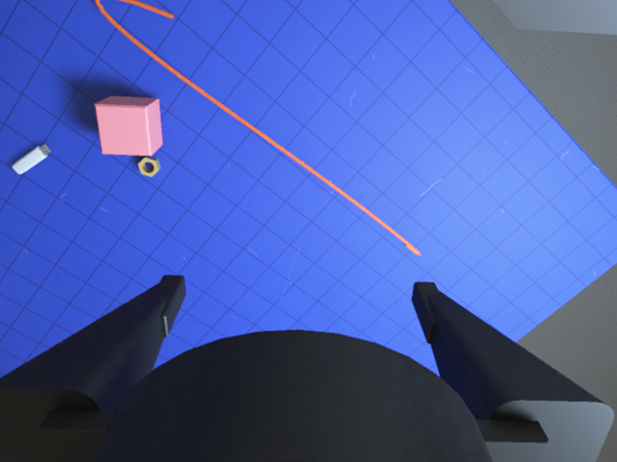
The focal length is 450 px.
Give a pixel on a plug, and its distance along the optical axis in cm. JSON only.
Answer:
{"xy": [31, 159], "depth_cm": 39.9}

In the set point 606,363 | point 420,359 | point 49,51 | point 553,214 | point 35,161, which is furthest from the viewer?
point 606,363

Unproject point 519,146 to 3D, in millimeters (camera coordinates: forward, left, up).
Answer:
(421, -197, 79)

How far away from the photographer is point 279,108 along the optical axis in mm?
396

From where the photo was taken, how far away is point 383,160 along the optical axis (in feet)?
1.38

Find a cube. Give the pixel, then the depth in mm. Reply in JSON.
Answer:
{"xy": [128, 125], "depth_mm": 357}

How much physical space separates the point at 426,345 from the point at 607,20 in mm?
624

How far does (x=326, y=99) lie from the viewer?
394 millimetres

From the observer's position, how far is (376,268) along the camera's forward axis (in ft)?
1.55

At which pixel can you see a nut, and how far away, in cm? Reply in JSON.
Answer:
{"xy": [145, 169], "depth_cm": 40.9}

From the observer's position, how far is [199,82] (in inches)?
15.08

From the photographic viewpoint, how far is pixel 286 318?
0.49 m

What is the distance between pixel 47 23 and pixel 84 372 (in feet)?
1.17

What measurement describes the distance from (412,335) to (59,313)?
384 millimetres

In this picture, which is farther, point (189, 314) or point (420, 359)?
point (420, 359)

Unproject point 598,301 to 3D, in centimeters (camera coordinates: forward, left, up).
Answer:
(142.2, -91.5, -22.1)

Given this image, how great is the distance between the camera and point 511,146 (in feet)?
1.38

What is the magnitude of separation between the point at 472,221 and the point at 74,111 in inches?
15.11

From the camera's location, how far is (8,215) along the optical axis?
42.7 cm

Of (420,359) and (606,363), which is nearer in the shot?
(420,359)
